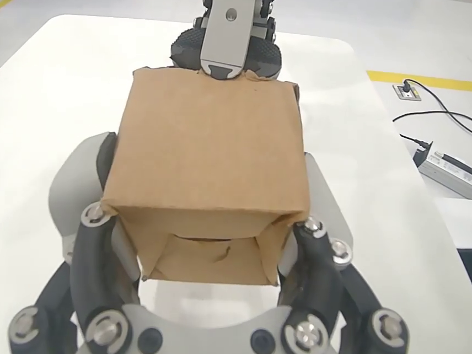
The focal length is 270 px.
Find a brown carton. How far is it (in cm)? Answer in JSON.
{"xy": [205, 188], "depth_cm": 8.9}
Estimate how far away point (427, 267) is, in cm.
23.9
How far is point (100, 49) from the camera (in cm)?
44.4
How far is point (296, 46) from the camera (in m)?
0.489
